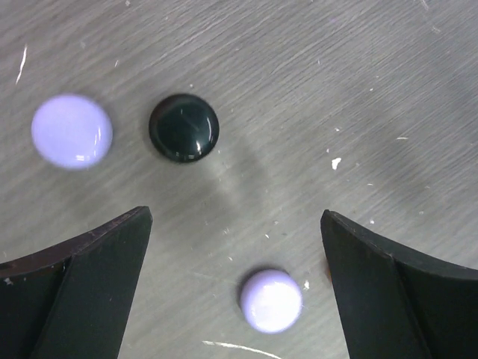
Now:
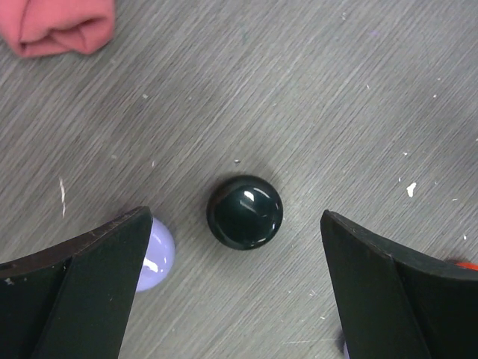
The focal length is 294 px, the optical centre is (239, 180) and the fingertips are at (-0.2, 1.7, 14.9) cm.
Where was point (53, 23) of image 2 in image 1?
out of view
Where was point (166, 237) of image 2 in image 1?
[106, 126]
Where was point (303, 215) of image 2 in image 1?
[237, 154]
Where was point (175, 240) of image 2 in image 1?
[114, 138]
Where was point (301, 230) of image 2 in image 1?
[231, 167]
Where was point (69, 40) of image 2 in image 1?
out of view
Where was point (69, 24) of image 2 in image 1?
out of view
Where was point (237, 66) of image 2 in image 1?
[214, 7]
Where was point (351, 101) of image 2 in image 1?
[302, 69]
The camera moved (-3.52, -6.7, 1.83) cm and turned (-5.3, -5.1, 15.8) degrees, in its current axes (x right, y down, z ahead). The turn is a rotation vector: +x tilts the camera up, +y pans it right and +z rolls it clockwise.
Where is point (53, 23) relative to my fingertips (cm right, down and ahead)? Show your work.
Match in image 1: out of view, so can't triangulate
Estimated depth: about 14.5 cm
Right of the camera: about -9.3 cm
Down from the camera: about -7.9 cm
Offset = (right, down, depth) - fingertips = (-9.3, -7.9, 14.5) - (-0.2, 1.7, 14.9) = (-9.1, -9.6, -0.4) cm
Between the fingers? no
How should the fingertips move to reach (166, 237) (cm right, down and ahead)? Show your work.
Match in image 1: (106, 126)
Lens distortion: small
With the camera's turn undone = (106, 126) rotated by (5.3, 5.1, -15.8) degrees = (121, 135)
Shift in y = 135 - 237 = -102 px
Pixels from centre = 135 - 180 = -45 px
Depth = (focal length * move down - pixels from centre * move ahead) / shift = (294 * (-6.7) - (-45) * 1.83) / (-102) = (-1969.8 - (-82.35)) / (-102) = -1887.45 / (-102) = 18.5 cm
Right of the camera = (x - centre x) * depth / focal length = (166 - 239) * 18.5 / 294 = -4.6 cm
Down from the camera = (y - centre y) * depth / focal length = (237 - 180) * 18.5 / 294 = 3.6 cm
Offset = (right, down, depth) - fingertips = (-4.6, 3.6, 18.5) - (-0.2, 1.7, 14.9) = (-4.4, 1.9, 3.6) cm
Between the fingers? no
